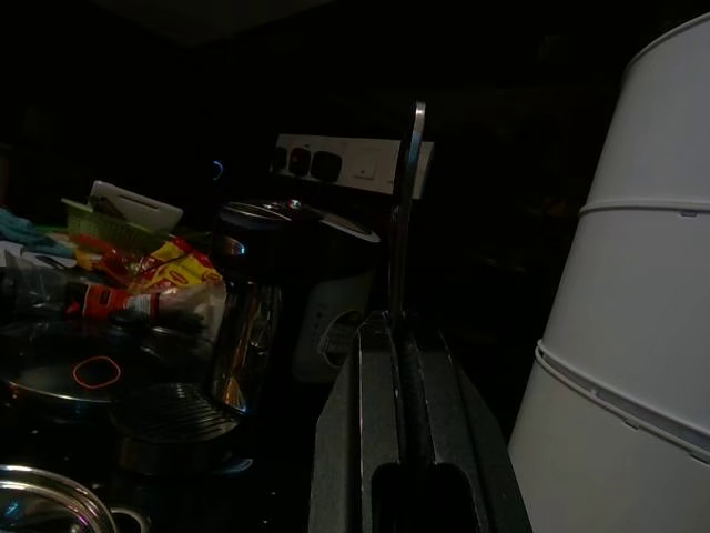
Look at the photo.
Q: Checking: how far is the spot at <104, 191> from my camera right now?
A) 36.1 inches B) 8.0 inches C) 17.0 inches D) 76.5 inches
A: A
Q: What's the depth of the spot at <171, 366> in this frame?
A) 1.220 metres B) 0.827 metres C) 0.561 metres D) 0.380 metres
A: C
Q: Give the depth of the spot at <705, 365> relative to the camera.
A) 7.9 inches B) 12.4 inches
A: A
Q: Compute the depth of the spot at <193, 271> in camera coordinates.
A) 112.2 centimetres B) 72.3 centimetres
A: B
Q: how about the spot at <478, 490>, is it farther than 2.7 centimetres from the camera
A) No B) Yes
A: B
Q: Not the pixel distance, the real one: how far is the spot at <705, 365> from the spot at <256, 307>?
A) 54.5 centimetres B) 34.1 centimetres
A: B
